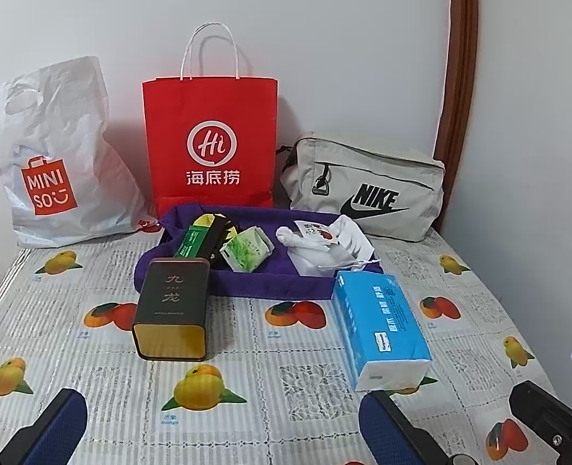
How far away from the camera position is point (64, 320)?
36.4cm

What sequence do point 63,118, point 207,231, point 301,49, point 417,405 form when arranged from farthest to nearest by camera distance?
point 301,49
point 207,231
point 63,118
point 417,405

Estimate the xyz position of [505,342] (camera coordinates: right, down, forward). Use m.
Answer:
(0.382, 0.156, 0.448)

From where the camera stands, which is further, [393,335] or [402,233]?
[402,233]

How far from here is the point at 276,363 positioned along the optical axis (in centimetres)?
36.6

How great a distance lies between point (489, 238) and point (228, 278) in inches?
26.10

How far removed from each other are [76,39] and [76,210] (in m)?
0.376

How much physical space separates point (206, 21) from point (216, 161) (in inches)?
12.13

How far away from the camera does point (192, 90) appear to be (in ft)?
1.675

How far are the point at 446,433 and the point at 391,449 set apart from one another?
1.015ft

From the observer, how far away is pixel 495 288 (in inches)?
27.60

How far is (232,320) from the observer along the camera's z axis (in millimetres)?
414

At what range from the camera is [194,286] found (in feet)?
1.211

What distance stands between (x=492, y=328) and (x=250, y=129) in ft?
1.765

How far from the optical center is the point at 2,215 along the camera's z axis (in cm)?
58.2

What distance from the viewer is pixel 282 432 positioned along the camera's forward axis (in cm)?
28.3

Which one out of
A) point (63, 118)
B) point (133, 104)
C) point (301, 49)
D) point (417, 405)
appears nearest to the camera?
point (417, 405)

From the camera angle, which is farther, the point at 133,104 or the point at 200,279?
the point at 133,104

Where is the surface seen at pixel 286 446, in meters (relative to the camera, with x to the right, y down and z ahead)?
(0.007, 0.202, 0.271)

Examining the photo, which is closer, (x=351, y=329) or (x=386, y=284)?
(x=351, y=329)

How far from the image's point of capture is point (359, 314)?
14.78 inches

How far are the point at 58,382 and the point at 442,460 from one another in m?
0.385

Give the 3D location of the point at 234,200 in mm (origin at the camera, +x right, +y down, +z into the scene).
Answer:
(-96, -62, 624)
